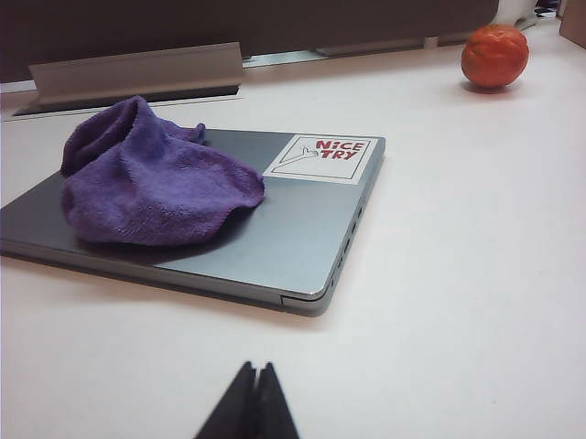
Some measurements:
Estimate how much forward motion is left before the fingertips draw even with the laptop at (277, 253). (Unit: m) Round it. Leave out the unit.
0.17
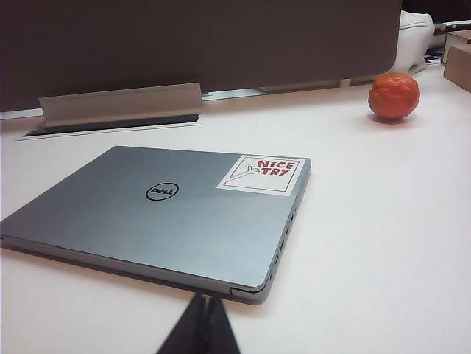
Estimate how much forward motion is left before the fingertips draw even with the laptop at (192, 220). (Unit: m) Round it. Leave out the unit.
0.21
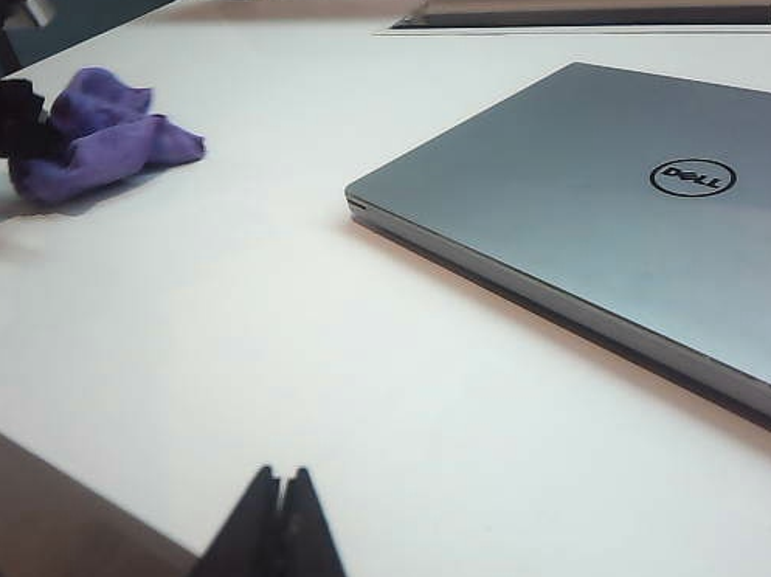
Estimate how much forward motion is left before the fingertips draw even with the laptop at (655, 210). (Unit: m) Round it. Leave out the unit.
0.24
